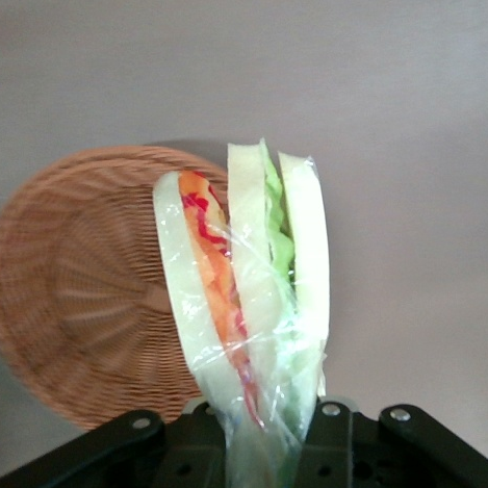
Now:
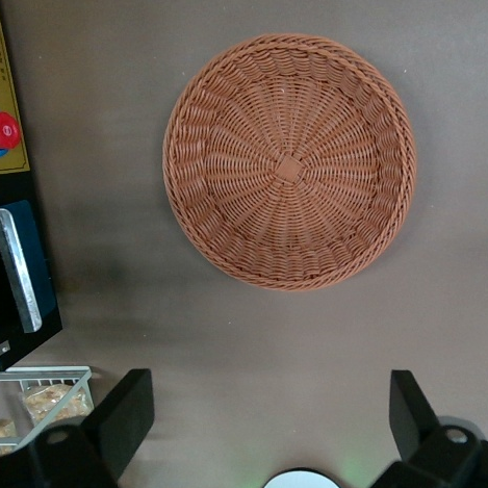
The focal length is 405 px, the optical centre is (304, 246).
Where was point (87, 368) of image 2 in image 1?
out of view
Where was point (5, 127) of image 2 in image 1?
out of view
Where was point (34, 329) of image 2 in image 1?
out of view
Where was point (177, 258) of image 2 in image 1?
[50, 413]
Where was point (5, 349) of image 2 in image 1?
out of view
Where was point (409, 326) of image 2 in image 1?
hidden
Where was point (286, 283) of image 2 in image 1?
hidden
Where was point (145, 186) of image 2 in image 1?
out of view
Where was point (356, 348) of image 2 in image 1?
hidden
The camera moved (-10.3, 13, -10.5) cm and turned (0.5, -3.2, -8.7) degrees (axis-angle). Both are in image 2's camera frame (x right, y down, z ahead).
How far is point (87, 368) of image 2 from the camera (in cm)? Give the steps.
In image 1: out of view, so can't triangulate
Depth by eye ≈ 62.6 cm
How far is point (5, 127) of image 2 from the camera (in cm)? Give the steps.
In image 1: out of view, so can't triangulate
Depth by eye ≈ 45.6 cm
